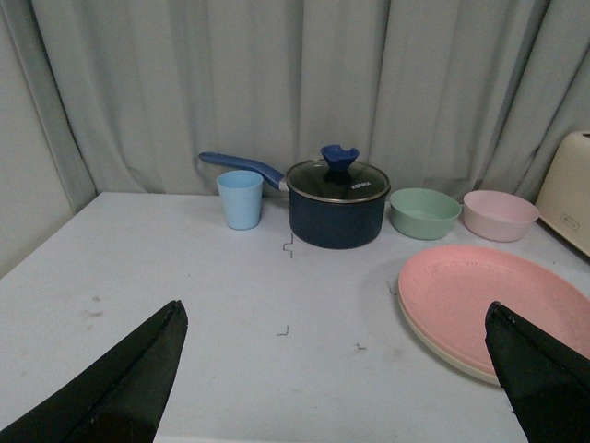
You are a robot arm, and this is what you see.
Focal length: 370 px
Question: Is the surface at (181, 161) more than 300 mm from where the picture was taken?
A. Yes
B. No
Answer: A

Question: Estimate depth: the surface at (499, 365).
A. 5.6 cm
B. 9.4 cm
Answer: B

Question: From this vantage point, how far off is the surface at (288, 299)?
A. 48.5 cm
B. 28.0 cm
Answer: A

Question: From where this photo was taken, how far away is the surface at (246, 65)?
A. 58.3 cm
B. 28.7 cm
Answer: A

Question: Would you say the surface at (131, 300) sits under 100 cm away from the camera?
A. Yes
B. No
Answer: A

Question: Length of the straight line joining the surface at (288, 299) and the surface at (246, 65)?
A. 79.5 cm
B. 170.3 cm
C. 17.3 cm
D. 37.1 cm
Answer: D

